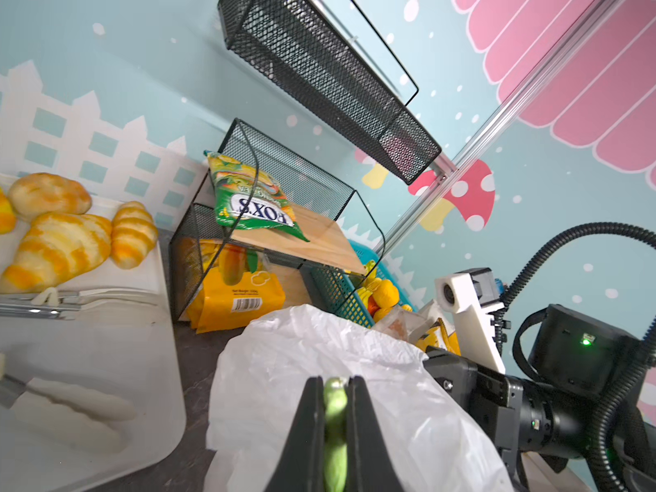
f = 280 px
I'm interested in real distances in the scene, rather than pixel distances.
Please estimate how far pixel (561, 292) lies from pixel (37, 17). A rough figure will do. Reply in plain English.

Measured in 3D, the distance from pixel (561, 292) to pixel (37, 17) is 37 inches.

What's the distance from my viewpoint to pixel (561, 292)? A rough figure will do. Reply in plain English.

The depth of pixel (561, 292) is 23 inches.

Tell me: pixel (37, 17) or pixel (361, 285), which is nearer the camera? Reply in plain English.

In the comparison between pixel (37, 17) and pixel (361, 285), the closer to the camera is pixel (37, 17).

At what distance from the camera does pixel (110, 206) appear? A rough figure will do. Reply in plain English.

As far as I can tell, pixel (110, 206) is 18 inches from the camera.

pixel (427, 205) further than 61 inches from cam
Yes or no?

no

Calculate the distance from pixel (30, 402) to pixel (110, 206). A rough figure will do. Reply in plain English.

The segment joining pixel (30, 402) and pixel (110, 206) has a length of 12 inches.

